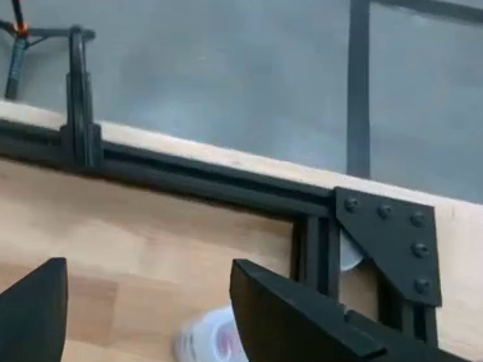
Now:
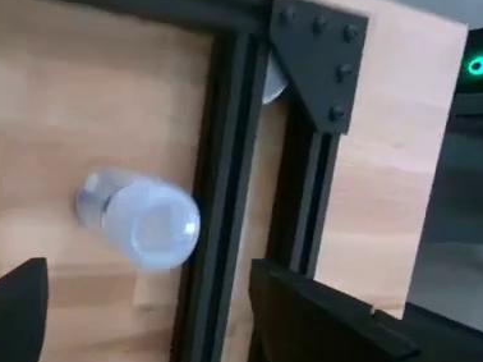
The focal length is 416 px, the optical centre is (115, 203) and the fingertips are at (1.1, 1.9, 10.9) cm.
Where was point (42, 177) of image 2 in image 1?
[149, 318]
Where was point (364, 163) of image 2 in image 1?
out of view
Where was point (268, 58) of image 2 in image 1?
[340, 235]
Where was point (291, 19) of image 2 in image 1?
[354, 205]
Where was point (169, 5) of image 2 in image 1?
[249, 196]
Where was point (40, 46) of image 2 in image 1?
[157, 223]
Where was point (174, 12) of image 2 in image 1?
[253, 200]
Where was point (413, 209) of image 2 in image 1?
out of view
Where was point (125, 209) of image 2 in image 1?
[206, 325]
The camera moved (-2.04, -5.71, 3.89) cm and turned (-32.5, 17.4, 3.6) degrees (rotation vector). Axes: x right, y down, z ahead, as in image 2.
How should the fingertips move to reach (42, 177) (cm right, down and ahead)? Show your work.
In image 1: (149, 318)
Lens distortion: small
With the camera's turn undone = (149, 318) rotated by (32.5, -17.4, -3.6) degrees = (17, 75)
Parallax in y = 75 − 177 = -102 px
Pixels from centre = 75 − 203 = -128 px
Depth = (focal length × move down − pixels from centre × move ahead) ÷ parallax = (416 × (-5.71) − (-128) × 3.89) ÷ (-102) = (-2375.36 − (-497.92)) ÷ (-102) = -1877.44 ÷ (-102) = 18.4 cm
Right of the camera = (x − centre x) × depth ÷ focal length = (42 − 115) × 18.4 ÷ 416 = -3.2 cm
Down from the camera = (y − centre y) × depth ÷ focal length = (177 − 203) × 18.4 ÷ 416 = -1.1 cm
From the fingertips = (right, down, depth) − fingertips = (-3.2, -1.1, 18.4) − (1.1, 1.9, 10.9) = (-4.3, -3.0, 7.5) cm
If I closed now, would that point be between the fingertips? no
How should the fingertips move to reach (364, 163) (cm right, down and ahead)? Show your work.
In image 1: out of view, so can't triangulate
Estimated depth ≈ 25.5 cm
Right of the camera = (x − centre x) × depth ÷ focal length = (364 − 115) × 25.5 ÷ 416 = 15.3 cm
Down from the camera = (y − centre y) × depth ÷ focal length = (163 − 203) × 25.5 ÷ 416 = -2.5 cm
From the fingertips = (right, down, depth) − fingertips = (15.3, -2.5, 25.5) − (1.1, 1.9, 10.9) = (14.2, -4.4, 14.6) cm
If I closed now, would that point be between the fingertips? no
